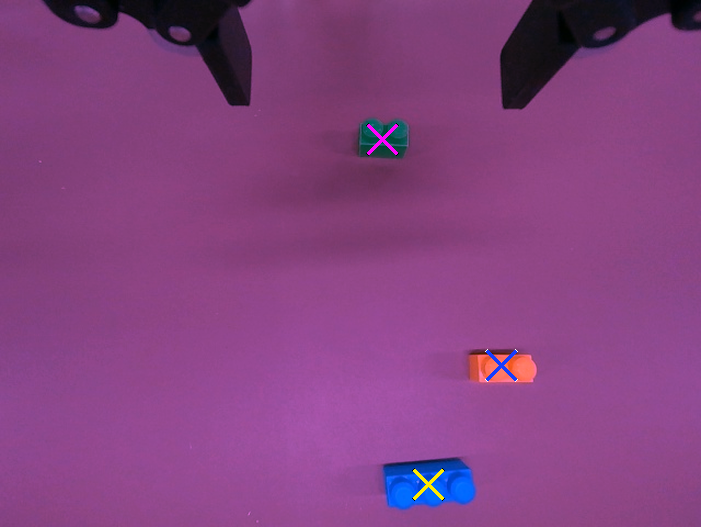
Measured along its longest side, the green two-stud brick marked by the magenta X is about 64 mm.
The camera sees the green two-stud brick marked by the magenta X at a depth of 539 mm.
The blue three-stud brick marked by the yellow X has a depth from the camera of 442 mm.
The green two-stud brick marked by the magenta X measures 46 mm across.
